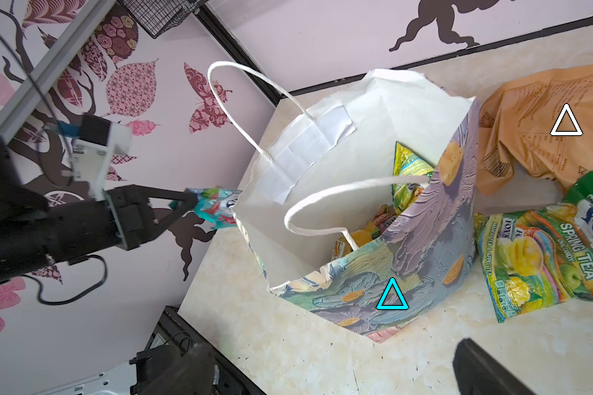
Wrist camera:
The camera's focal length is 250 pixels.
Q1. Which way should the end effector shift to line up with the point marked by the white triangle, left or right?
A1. right

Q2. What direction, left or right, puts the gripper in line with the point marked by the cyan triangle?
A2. right

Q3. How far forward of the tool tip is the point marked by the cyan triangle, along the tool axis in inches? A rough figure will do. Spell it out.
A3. four inches

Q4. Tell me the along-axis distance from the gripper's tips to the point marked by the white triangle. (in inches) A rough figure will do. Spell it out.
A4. ten inches

